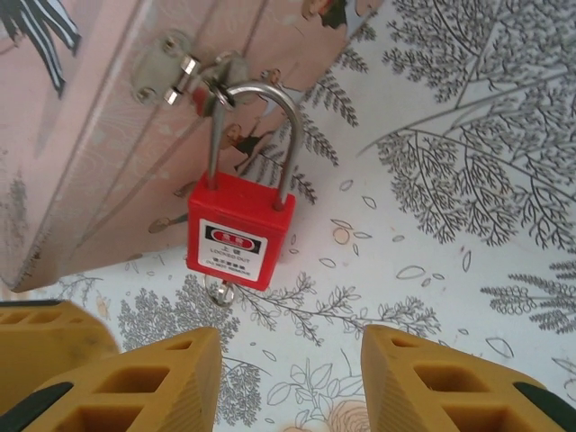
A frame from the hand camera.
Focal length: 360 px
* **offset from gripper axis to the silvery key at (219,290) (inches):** left 1.6, down 2.1
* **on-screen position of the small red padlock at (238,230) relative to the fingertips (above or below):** above
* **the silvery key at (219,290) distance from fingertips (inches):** 4.4
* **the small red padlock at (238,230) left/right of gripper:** left
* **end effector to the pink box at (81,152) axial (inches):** 1.4
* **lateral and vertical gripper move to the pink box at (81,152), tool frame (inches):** left 2.5, up 1.6
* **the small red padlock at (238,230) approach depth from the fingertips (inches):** 2.0
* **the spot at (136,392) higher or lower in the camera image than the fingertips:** lower
